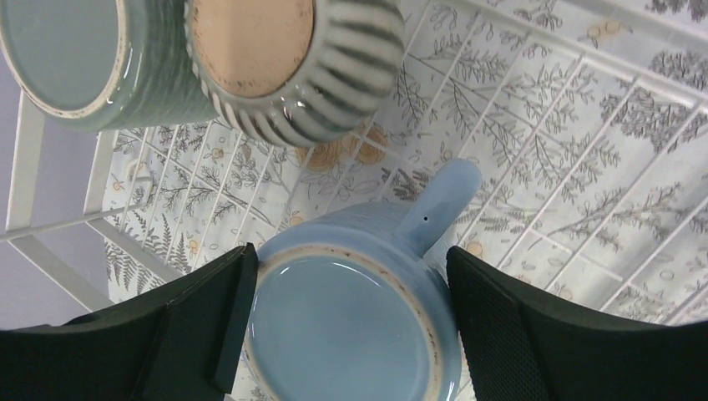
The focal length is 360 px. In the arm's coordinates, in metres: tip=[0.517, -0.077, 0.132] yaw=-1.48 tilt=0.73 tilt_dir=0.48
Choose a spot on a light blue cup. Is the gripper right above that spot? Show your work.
Light blue cup: pixel (352, 333)
Going straight down, the gripper lands at: (350, 249)
Offset right in the picture ≈ 0.008 m
Offset up in the picture ≈ -0.025 m
Picture right, in the arm's axes = (cos(yaw), sin(yaw)) = (cos(-1.48), sin(-1.48)) = (0.091, -0.996)
Picture up, in the arm's axes = (-sin(yaw), cos(yaw)) = (0.996, 0.091)
Move = offset right * picture right + offset up * picture up = 0.008 * (0.091, -0.996) + (-0.025) * (0.996, 0.091) = (-0.024, -0.010) m
Goal = tip + move = (0.517, -0.077) + (-0.024, -0.010) = (0.493, -0.087) m
Length of the move = sqrt((-0.024)^2 + (-0.010)^2) = 0.026 m
Lined up (within 0.02 m)? 0.026 >= 0.02, so no
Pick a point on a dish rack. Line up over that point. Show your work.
Dish rack: pixel (552, 88)
Going straight down, the gripper lands at: (350, 249)
Offset right in the picture ≈ 0.086 m
Offset up in the picture ≈ 0.074 m
Picture right, in the arm's axes = (cos(yaw), sin(yaw)) = (cos(-1.48), sin(-1.48)) = (0.091, -0.996)
Picture up, in the arm's axes = (-sin(yaw), cos(yaw)) = (0.996, 0.091)
Move = offset right * picture right + offset up * picture up = 0.086 * (0.091, -0.996) + 0.074 * (0.996, 0.091) = (0.082, -0.079) m
Goal = tip + move = (0.517, -0.077) + (0.082, -0.079) = (0.599, -0.156) m
Length of the move = sqrt(0.082^2 + (-0.079)^2) = 0.114 m
Lined up to begin with (within 0.02 m)? 0.114 >= 0.02, so no
